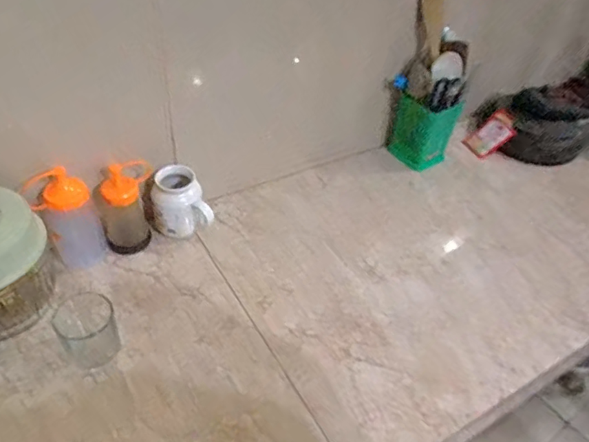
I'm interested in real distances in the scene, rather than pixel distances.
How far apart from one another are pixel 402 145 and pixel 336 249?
1.081 ft

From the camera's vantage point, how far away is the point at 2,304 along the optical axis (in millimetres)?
715

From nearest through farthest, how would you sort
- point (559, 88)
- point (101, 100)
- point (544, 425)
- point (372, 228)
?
point (101, 100) → point (372, 228) → point (559, 88) → point (544, 425)

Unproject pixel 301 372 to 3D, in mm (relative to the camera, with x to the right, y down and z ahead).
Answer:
(10, 212, 705)

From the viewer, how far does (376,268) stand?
86.3cm

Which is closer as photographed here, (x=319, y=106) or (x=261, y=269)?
(x=261, y=269)

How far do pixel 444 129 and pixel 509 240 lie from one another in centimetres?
27.3

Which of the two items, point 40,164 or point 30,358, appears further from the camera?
point 40,164

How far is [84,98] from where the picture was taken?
0.78 meters

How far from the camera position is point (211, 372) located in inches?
27.47

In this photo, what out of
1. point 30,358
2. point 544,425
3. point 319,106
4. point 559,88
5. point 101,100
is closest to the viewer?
point 30,358

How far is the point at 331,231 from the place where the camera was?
911 mm

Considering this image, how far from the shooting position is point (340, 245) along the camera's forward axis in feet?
2.93

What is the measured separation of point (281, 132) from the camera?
104.7cm

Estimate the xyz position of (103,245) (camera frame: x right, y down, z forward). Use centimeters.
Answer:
(-31.1, 3.9, 82.5)

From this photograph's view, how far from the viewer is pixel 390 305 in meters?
0.81

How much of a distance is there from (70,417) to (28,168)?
37.9 cm

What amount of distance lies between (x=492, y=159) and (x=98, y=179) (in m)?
0.81

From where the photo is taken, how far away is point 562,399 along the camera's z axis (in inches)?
60.09

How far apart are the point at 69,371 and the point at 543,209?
86.5cm

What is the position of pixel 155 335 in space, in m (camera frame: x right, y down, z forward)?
(-0.201, 0.166, 0.734)

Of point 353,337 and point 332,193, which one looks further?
point 332,193

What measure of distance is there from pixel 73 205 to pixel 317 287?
39.5cm
